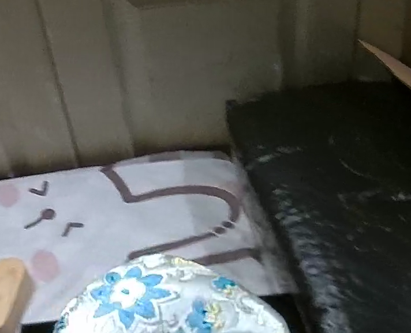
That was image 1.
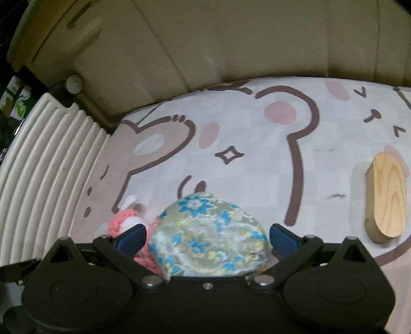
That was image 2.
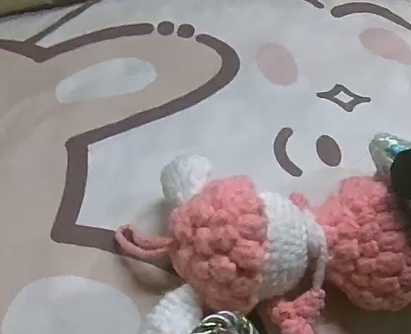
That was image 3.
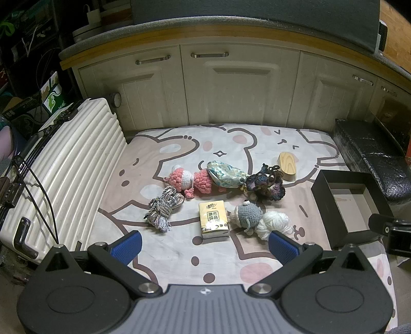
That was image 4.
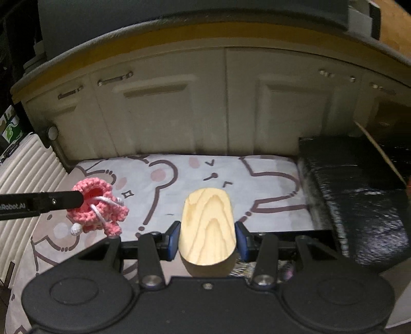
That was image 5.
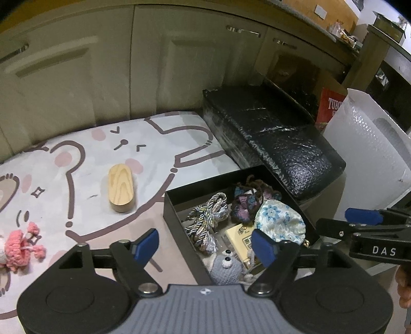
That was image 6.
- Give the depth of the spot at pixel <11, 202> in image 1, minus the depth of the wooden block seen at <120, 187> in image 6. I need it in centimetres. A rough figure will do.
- 18 centimetres
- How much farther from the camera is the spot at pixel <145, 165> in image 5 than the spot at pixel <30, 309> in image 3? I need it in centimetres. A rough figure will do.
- 33 centimetres
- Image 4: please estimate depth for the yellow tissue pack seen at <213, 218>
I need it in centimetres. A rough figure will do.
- 38 centimetres
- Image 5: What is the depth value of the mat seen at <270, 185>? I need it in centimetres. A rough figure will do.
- 44 centimetres
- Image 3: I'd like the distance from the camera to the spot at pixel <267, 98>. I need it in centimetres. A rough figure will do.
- 29 centimetres
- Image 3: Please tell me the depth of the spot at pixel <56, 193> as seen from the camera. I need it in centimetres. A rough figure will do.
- 24 centimetres
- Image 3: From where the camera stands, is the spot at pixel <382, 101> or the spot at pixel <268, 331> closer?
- The spot at pixel <268, 331>
